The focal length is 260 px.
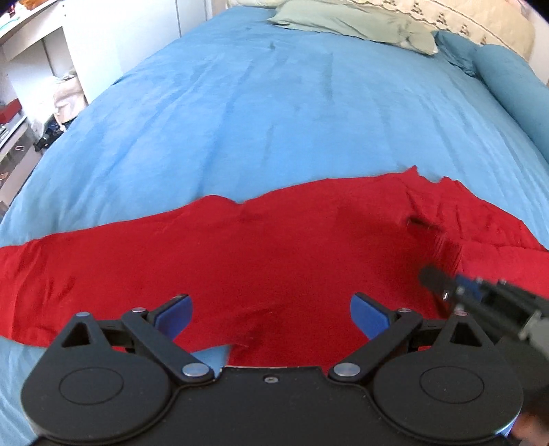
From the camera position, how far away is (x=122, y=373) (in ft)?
0.166

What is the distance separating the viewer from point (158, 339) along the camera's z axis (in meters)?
0.072

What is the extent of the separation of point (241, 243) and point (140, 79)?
1.465 ft

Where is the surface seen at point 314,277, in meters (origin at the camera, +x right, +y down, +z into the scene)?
(0.033, 0.035, 0.207)

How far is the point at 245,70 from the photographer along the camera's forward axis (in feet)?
1.372

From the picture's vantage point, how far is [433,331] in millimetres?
79

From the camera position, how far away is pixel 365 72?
46.0 cm

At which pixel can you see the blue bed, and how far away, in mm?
(292, 113), 340 mm

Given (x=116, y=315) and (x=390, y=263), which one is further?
(x=390, y=263)

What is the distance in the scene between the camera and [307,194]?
0.842ft

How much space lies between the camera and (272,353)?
0.174 meters

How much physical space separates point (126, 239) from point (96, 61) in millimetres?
641

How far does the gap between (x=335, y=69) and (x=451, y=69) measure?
1.972 feet

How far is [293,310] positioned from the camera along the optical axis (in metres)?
0.192

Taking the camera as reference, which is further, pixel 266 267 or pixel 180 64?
pixel 180 64

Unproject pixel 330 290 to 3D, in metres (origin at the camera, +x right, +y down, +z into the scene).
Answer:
(0.047, 0.046, 0.201)

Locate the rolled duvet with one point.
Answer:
(511,82)

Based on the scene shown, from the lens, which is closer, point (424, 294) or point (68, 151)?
point (424, 294)

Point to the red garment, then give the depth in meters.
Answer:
(275,254), 0.218 meters

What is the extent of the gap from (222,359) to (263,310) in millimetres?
50
